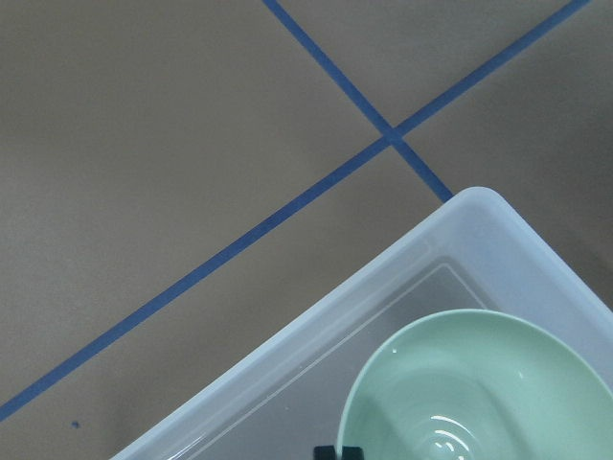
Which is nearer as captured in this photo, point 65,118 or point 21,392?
point 21,392

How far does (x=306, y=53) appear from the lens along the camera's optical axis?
382mm

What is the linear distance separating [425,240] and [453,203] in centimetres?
3.1

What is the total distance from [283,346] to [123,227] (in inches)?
7.56

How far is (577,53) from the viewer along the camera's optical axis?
352 mm

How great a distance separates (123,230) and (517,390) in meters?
0.296

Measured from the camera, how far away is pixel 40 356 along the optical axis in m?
0.334

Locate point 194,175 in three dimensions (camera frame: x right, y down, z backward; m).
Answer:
(-0.091, -0.046, -0.361)

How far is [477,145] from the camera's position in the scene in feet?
1.117

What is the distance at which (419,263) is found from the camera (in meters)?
0.310

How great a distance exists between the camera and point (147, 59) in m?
0.400

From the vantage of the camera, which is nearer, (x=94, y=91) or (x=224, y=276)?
(x=224, y=276)

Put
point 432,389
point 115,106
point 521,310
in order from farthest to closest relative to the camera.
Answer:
point 115,106 > point 521,310 > point 432,389

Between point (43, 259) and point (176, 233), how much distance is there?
0.111 m

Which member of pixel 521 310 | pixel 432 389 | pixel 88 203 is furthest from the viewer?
pixel 88 203

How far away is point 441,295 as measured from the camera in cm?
31.2

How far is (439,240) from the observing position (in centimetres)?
27.9

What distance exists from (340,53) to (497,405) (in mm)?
293

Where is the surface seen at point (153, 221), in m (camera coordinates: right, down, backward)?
(-0.122, -0.009, -0.354)

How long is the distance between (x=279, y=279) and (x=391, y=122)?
15.3 centimetres

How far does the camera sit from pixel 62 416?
1.049 feet

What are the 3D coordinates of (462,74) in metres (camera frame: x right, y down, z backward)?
(0.125, -0.128, -0.359)

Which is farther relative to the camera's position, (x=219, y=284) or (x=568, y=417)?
(x=219, y=284)
